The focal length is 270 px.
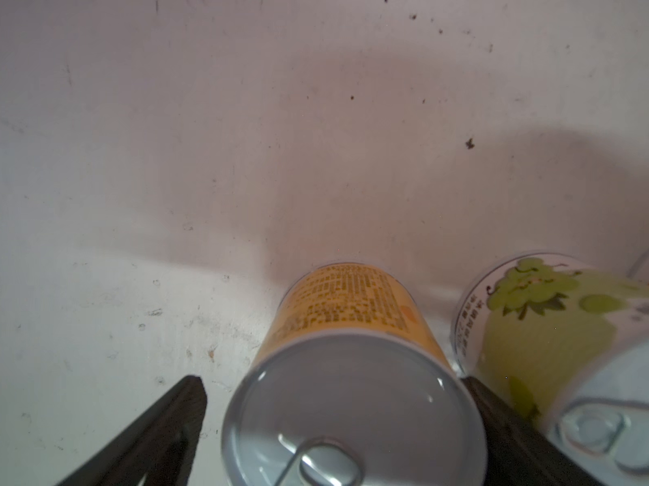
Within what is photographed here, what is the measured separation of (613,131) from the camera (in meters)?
0.109

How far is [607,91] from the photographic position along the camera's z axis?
0.106 m

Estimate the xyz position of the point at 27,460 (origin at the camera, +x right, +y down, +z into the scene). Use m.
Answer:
(-0.181, 0.124, 0.169)

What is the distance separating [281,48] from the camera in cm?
11.1

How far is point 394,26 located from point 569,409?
133 mm

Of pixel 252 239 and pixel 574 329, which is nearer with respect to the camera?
pixel 574 329

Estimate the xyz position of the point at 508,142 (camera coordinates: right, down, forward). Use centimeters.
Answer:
(7.7, -3.9, 11.2)

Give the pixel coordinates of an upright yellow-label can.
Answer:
[354, 319]

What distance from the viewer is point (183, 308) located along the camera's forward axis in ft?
0.460

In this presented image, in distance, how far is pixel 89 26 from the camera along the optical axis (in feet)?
0.378

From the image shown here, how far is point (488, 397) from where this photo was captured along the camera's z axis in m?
0.082

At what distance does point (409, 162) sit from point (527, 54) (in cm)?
5.8

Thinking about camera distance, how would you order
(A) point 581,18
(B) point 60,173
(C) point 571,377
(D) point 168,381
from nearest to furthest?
(C) point 571,377, (A) point 581,18, (B) point 60,173, (D) point 168,381

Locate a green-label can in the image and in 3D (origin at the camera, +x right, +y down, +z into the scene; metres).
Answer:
[547,319], at (0.072, 0.023, 0.087)

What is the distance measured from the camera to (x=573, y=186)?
0.114 metres

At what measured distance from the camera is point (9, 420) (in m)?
0.164

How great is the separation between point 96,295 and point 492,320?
187mm

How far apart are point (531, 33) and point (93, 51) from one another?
18.1 centimetres

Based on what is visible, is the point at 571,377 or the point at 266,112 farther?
the point at 266,112
